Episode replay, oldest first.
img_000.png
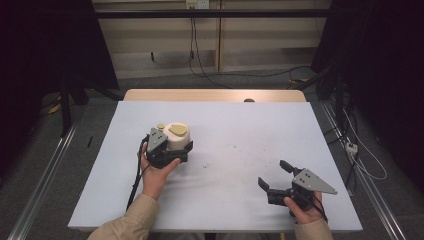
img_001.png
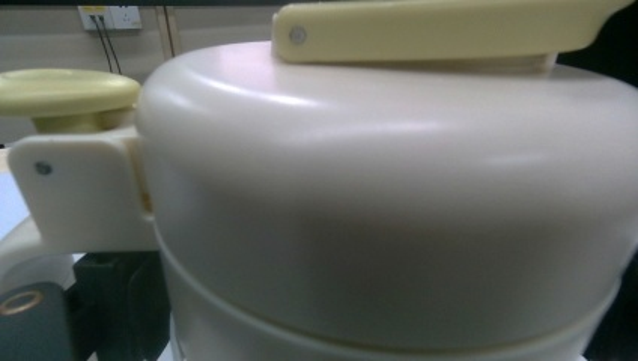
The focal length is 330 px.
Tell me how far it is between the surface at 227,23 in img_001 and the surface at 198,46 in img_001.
0.15 m
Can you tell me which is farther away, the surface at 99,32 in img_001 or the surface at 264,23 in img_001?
the surface at 264,23 in img_001
